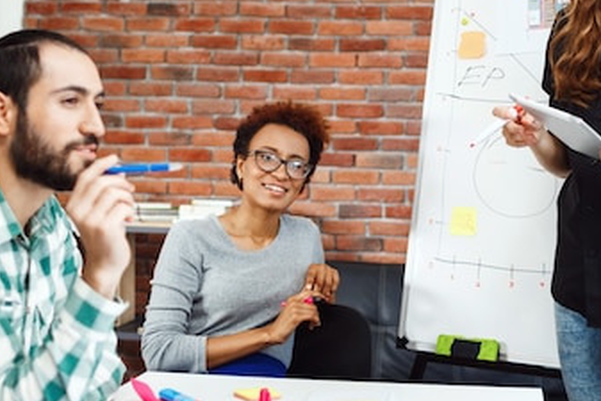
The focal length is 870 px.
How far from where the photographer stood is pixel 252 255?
221cm

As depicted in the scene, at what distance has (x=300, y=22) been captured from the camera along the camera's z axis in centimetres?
359

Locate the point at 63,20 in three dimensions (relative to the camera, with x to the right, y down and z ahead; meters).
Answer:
(-0.99, -0.76, 3.79)

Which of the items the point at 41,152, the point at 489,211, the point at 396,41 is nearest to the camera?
the point at 41,152

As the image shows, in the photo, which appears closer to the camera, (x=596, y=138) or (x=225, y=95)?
(x=596, y=138)

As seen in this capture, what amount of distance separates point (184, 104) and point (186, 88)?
0.07m

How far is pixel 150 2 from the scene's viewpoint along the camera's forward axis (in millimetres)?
3711

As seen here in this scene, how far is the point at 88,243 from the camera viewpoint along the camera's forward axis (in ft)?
3.95

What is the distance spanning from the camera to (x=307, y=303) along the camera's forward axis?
2046 mm

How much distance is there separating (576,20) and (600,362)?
0.67 metres

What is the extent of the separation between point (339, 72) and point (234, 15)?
50cm

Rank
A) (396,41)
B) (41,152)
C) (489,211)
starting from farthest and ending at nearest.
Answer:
1. (396,41)
2. (489,211)
3. (41,152)

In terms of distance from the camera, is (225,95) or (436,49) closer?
(436,49)

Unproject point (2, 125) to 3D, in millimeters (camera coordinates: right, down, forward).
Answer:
(-436, -111, 1342)

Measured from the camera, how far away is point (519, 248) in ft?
7.32

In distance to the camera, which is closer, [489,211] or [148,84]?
[489,211]

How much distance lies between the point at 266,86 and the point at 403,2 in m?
0.66

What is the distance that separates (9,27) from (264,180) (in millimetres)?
2062

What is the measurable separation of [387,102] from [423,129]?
3.74ft

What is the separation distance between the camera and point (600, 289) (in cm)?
155

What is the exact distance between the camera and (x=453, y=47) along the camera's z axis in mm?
2386

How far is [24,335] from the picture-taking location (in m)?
1.33

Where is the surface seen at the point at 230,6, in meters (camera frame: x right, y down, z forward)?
(-0.28, -0.80, 3.64)
